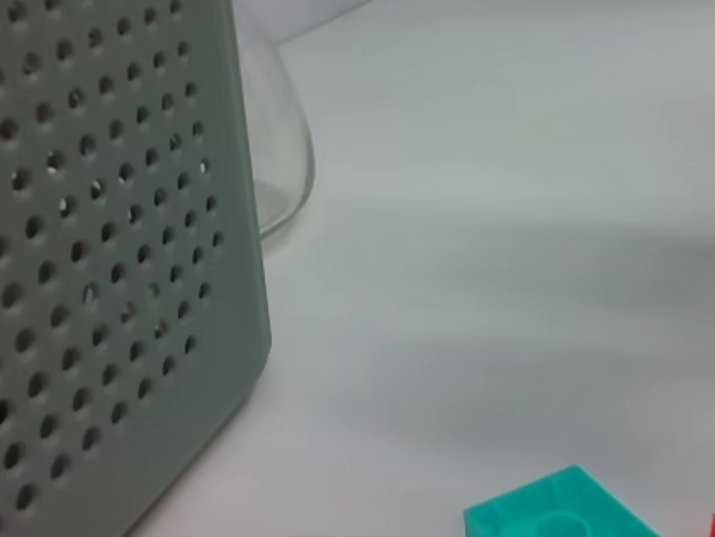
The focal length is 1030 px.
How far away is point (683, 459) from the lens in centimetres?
26.7

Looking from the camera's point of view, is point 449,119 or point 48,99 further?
point 449,119

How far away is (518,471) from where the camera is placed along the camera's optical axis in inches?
10.67

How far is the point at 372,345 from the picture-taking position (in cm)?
33.5

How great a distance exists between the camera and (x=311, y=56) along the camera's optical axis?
0.679 meters

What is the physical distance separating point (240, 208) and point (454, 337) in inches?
3.55

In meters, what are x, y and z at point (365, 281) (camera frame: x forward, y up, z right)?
(0.377, -0.005, 0.003)

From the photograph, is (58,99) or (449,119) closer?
(58,99)

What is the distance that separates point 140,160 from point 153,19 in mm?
33

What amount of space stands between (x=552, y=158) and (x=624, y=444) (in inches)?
8.40

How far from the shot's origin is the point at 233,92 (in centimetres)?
27.4

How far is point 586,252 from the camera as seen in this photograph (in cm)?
37.8

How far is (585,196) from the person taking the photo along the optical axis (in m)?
0.424

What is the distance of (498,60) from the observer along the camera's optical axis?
62.4 centimetres

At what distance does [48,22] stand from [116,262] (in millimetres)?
56

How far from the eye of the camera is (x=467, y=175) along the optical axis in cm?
46.0

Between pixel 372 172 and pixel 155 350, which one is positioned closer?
pixel 155 350

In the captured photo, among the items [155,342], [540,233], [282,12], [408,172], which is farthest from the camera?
[282,12]

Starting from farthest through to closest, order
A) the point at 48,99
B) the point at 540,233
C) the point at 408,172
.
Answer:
the point at 408,172, the point at 540,233, the point at 48,99

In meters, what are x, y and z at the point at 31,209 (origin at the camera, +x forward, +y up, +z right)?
(0.211, 0.012, -0.065)

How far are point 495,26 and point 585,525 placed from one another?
520mm

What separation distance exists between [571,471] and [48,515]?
0.120m

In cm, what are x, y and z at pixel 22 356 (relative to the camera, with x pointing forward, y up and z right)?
(21.3, -1.7, -6.7)
